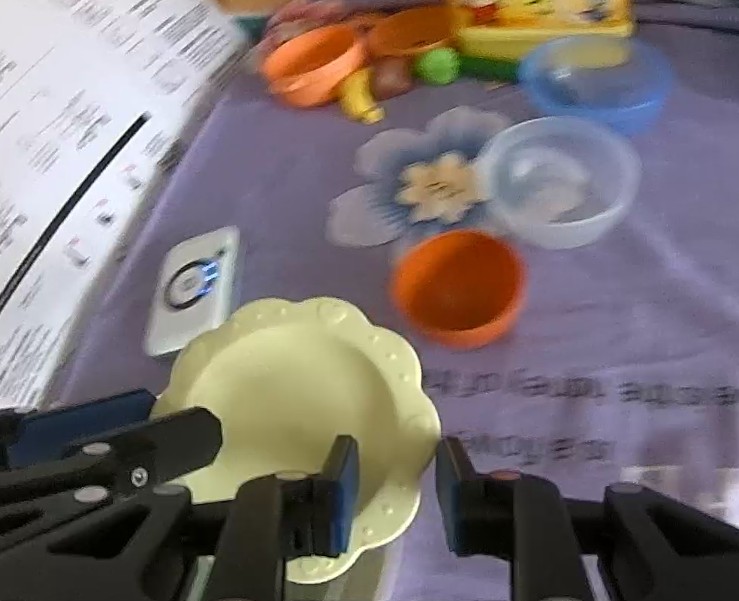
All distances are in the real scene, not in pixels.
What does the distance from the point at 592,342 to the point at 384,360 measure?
154 mm

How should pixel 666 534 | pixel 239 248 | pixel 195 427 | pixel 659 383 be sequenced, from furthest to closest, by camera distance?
pixel 239 248 > pixel 659 383 > pixel 195 427 > pixel 666 534

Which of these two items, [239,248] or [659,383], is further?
[239,248]

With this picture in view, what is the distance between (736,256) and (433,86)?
0.28 meters

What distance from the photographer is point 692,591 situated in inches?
2.05

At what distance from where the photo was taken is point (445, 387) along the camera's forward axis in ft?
0.92

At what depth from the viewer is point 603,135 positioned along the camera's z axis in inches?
11.98

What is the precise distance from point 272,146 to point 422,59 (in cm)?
14.6

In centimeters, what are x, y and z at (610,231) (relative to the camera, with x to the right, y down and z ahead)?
(14.2, -4.2, 30.8)

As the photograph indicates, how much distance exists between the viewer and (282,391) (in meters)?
0.17

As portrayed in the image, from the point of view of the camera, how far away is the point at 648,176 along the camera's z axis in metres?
0.32

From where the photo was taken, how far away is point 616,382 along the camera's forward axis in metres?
0.25

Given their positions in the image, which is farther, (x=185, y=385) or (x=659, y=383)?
(x=659, y=383)

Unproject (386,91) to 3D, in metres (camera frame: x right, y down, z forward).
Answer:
(0.013, -0.176, 0.447)

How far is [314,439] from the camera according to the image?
16.6 cm

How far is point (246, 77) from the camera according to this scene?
1.768 feet

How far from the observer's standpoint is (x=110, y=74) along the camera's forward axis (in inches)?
19.79

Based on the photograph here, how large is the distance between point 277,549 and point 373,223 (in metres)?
0.31

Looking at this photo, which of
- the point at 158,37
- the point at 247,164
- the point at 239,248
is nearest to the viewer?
the point at 239,248

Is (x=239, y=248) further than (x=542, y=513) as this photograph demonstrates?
Yes

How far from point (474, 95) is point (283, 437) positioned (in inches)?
13.62

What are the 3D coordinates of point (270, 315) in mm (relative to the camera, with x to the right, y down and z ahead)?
(-32, 5, 176)

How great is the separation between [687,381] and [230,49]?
617 millimetres
